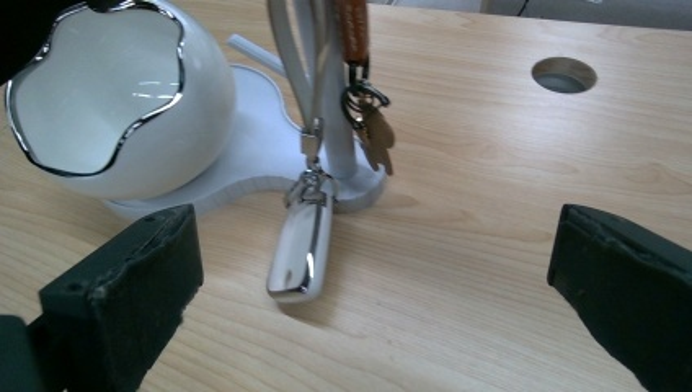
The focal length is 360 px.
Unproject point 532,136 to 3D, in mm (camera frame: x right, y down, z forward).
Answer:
(139, -44, 261)

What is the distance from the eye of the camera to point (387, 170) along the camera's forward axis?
0.213 m

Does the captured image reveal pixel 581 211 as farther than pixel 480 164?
No

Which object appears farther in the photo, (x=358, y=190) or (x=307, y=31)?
(x=358, y=190)

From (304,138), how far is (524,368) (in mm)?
159

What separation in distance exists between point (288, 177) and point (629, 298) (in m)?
0.208

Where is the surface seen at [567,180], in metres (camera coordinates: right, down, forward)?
(0.148, -0.010, 0.236)

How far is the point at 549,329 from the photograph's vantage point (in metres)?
0.184

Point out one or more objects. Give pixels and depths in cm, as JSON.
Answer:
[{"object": "silver key fob", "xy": [302, 249], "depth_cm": 20.0}, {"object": "white stand", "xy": [245, 175], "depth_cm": 25.4}, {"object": "round bowl", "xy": [123, 98], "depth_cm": 26.6}]

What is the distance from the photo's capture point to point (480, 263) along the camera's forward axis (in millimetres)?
209

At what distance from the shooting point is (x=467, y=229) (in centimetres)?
22.3

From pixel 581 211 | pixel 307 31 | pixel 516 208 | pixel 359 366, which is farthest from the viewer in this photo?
pixel 516 208

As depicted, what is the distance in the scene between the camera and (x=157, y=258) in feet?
0.229

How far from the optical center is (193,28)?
0.208m

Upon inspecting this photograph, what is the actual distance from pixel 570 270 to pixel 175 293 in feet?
0.291

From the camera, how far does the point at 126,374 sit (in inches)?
2.40

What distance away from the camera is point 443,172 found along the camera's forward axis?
0.251 meters

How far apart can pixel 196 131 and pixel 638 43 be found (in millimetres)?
371
